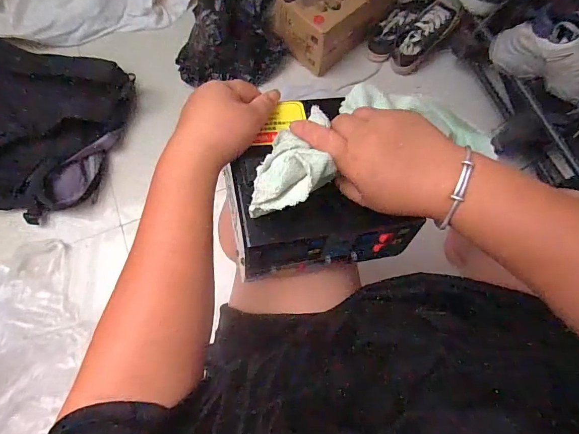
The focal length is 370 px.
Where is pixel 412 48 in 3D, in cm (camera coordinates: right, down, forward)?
(32.9, -45.3, 96.8)

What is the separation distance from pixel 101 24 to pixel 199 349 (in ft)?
3.482

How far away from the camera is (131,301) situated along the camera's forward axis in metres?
0.273

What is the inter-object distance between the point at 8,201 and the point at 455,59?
3.842 ft

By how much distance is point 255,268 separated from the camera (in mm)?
359

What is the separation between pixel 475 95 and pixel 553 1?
1.147ft

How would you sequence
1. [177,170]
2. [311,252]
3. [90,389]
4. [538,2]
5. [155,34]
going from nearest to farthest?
[90,389]
[177,170]
[311,252]
[538,2]
[155,34]

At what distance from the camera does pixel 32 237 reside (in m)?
0.876

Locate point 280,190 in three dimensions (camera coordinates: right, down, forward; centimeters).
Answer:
(-0.7, -2.2, 29.1)

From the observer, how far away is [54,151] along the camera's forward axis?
905 millimetres

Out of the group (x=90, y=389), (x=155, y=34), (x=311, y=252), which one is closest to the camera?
(x=90, y=389)

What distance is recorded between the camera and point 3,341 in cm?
79.7

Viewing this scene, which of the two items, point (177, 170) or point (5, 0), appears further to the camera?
point (5, 0)

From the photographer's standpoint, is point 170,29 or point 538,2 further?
point 170,29

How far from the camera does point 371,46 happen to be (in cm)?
101.4

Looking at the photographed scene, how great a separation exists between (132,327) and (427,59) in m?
0.997

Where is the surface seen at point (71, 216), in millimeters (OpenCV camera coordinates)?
(-524, -4, 905)

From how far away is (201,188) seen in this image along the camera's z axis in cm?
30.3

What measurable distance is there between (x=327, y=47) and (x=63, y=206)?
2.511 feet

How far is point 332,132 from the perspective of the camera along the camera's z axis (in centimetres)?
29.6

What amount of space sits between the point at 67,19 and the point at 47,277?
68.9 centimetres

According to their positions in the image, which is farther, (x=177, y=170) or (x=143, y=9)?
(x=143, y=9)

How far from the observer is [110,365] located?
0.838ft
